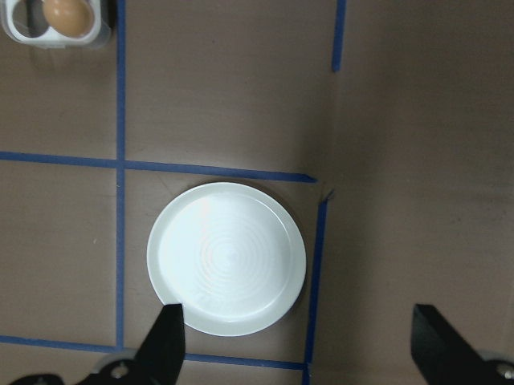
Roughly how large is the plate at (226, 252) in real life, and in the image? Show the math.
Physical size ~ 18.4 cm
Opposite edges: (147, 259), (305, 259)
Size in the image = 305 - 147 = 158 px
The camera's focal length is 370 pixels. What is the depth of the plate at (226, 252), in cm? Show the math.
Depth = focal length * physical size / size in the image = 370 * 18.4 / 158 = 43.1 cm
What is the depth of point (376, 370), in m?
0.46
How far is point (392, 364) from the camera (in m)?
0.46
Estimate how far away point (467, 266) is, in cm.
43.7
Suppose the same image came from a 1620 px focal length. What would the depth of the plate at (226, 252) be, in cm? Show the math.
Depth = focal length * physical size / size in the image = 1620 * 18.4 / 158 = 188.7 cm
